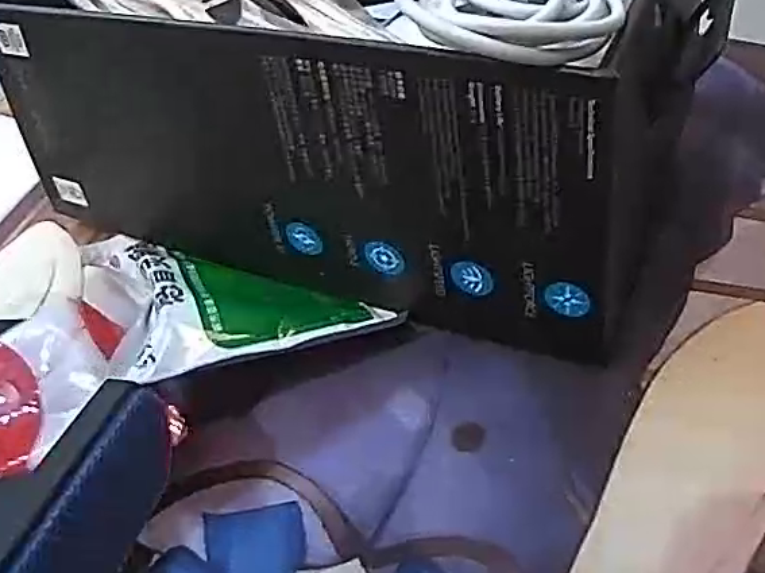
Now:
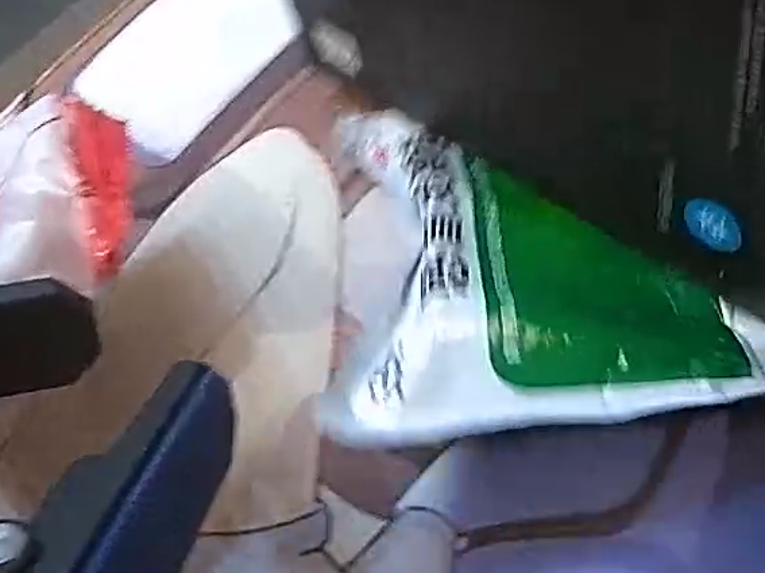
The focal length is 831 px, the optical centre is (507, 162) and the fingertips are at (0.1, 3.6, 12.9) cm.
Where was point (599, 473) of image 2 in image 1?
[244, 383]
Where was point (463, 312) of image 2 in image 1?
[183, 309]
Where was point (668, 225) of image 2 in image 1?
[282, 246]
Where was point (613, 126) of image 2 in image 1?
[237, 193]
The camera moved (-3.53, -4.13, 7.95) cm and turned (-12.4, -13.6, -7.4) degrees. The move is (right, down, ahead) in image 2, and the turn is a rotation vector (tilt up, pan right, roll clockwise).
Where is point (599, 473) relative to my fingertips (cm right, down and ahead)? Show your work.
Match in image 1: (244, 383)
Lens distortion: noticeable, but triangulation still works here
Corrected for the turn = (244, 383) rotated by (12.4, 13.6, 7.4) degrees = (441, 172)
Disparity in y = 172 − 473 = -301 px
Pixels from centre = 172 − 162 = 10 px
Depth = (focal length × move down − pixels from centre × move ahead) / disparity = (831 × (-4.13) − 10 × 7.95) / (-301) = (-3432.03 − 79.5) / (-301) = -3511.53 / (-301) = 11.7 cm
Right of the camera ≈ 1.4 cm
Down from the camera ≈ 4.6 cm
From the fingertips = (right, down, depth) − fingertips = (1.4, 4.6, 11.7) − (0.1, 3.6, 12.9) = (1.3, 1.0, -1.2) cm
Between the fingers? yes
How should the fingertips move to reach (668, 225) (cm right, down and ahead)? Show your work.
Match in image 1: (282, 246)
Lens distortion: too large to triangulate
Estimated depth ≈ 11.9 cm
Right of the camera = (x − centre x) × depth / focal length = (668 − 507) × 11.9 / 831 = 2.3 cm
Down from the camera = (y − centre y) × depth / focal length = (225 − 162) × 11.9 / 831 = 0.9 cm
From the fingertips = (right, down, depth) − fingertips = (2.3, 0.9, 11.9) − (0.1, 3.6, 12.9) = (2.2, -2.7, -1.0) cm
Between the fingers? no
